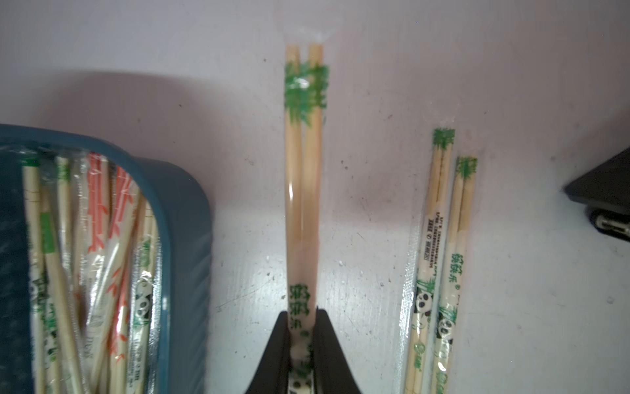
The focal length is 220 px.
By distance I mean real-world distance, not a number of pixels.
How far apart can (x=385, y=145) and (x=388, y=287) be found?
0.309ft

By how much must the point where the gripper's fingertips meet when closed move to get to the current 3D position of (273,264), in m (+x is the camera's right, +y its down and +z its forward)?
(-0.026, -0.003, 0.071)

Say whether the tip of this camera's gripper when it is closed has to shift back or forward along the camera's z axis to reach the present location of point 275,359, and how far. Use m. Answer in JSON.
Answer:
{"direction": "back", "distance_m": 0.028}

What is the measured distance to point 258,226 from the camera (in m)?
0.16

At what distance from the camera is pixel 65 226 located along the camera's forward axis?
0.16 meters

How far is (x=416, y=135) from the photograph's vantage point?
14.8 centimetres

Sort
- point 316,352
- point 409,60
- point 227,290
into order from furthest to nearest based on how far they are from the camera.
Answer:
1. point 227,290
2. point 409,60
3. point 316,352

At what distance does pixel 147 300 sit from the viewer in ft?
0.56

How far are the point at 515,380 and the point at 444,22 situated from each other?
236mm

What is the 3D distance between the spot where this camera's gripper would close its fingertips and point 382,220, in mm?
87

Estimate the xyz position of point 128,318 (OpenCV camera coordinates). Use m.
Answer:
(-0.140, 0.089, 0.172)

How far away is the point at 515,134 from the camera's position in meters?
0.14

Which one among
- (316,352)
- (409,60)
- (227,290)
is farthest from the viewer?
(227,290)

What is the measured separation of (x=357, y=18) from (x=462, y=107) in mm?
88

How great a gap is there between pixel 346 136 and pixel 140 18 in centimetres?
17.0

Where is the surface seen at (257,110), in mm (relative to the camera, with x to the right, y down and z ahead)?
(-35, -57, 157)

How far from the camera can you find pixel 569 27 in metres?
0.14

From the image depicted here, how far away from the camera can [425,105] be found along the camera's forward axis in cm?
14.7

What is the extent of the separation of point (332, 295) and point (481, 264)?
0.10 metres

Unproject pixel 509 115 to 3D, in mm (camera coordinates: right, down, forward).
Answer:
(131, -49, 143)

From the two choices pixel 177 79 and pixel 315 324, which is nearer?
pixel 315 324

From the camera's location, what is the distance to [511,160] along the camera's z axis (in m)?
0.14

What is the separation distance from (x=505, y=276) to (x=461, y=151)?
0.285ft

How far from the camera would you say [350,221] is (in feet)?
0.52

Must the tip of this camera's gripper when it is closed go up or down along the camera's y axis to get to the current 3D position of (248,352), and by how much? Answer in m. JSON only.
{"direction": "down", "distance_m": 0.065}

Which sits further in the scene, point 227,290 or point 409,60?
point 227,290
